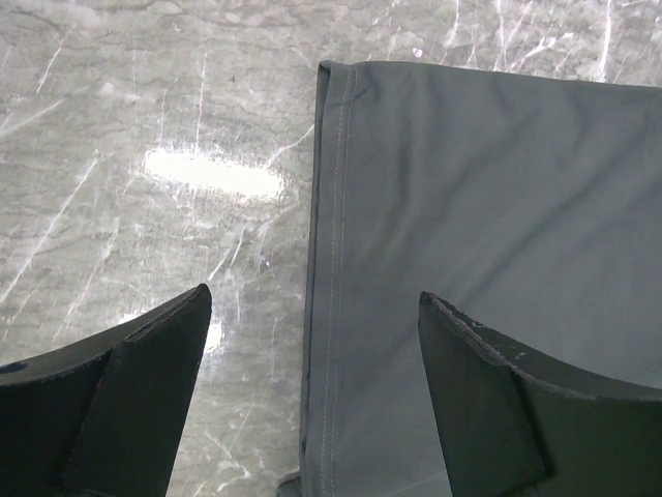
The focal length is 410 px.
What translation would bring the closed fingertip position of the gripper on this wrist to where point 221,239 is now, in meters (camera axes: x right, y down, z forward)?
(-0.065, -0.025, 0.118)

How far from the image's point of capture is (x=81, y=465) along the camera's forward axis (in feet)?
0.245

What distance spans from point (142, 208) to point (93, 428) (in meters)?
0.205

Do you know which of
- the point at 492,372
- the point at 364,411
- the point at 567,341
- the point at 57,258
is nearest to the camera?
the point at 492,372

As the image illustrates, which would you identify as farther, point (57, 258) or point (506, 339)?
point (57, 258)

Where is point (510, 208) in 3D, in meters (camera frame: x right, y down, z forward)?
(0.134, -0.032, 0.299)

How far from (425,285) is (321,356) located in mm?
90

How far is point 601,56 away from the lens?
0.995 feet

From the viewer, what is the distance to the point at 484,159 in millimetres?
293

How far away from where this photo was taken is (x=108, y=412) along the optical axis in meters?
0.083

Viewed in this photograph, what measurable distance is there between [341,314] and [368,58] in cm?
17.7

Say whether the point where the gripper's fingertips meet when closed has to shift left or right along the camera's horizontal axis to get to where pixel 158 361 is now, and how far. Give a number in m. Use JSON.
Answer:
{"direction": "left", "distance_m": 0.039}

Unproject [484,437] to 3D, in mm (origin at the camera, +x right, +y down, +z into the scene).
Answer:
(33, 40, 86)

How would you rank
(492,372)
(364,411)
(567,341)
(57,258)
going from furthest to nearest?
(567,341)
(364,411)
(57,258)
(492,372)

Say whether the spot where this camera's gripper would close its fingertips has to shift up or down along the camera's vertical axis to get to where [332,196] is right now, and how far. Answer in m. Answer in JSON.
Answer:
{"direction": "up", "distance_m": 0.055}

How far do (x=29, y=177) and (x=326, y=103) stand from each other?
0.631 feet

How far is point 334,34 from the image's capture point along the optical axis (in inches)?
10.64

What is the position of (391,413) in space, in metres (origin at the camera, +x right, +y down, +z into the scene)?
(0.045, 0.118, 0.295)

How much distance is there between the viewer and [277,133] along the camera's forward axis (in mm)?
269

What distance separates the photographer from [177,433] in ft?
0.396

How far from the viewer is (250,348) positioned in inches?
10.85

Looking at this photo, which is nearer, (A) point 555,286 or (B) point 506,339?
(B) point 506,339

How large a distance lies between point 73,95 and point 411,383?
11.60 inches

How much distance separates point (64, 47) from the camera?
24.5 cm

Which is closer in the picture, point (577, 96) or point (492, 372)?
point (492, 372)

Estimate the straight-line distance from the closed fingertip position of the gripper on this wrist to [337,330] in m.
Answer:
0.140
